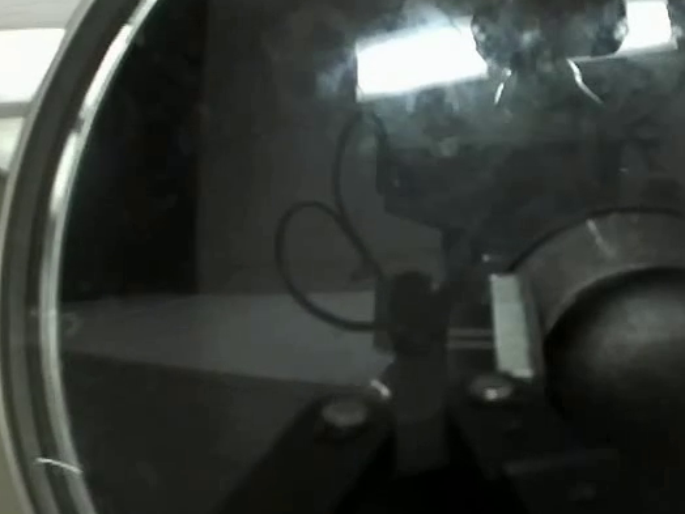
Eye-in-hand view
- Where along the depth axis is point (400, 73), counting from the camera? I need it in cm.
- ~20.1 centimeters.
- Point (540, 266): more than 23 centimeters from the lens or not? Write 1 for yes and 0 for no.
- 0
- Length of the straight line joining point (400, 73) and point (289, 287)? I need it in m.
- ~0.051 meters.
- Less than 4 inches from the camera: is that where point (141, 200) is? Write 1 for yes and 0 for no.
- 0
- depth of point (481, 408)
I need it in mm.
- ~121 millimeters.
